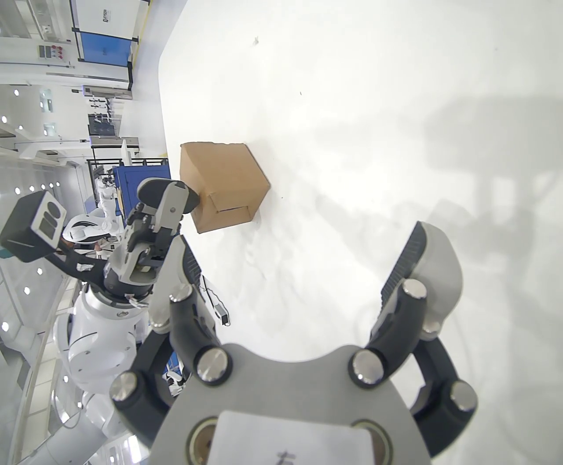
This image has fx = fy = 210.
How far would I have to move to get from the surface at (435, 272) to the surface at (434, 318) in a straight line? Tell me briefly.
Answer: About 0.016 m.
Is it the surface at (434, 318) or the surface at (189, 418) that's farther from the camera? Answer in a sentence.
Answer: The farther one is the surface at (434, 318).
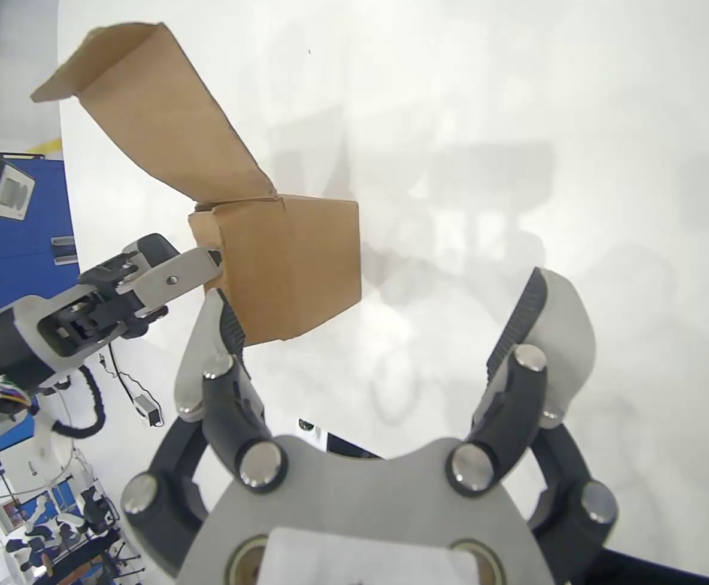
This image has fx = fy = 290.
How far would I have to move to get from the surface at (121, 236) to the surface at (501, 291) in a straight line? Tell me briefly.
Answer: About 0.519 m.
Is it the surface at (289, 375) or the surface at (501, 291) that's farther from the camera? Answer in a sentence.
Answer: The farther one is the surface at (289, 375).
